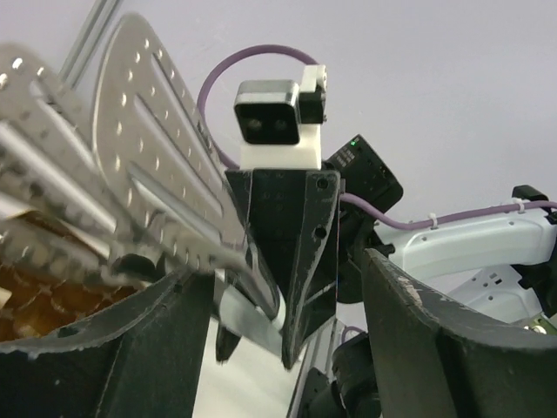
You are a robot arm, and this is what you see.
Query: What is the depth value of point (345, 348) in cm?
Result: 49.5
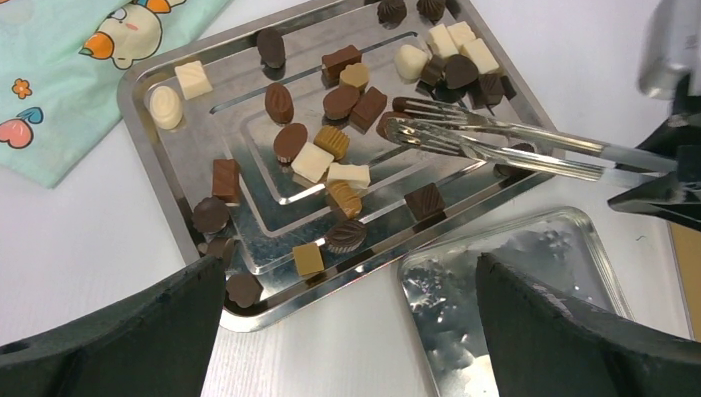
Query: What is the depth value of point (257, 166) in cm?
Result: 37.5
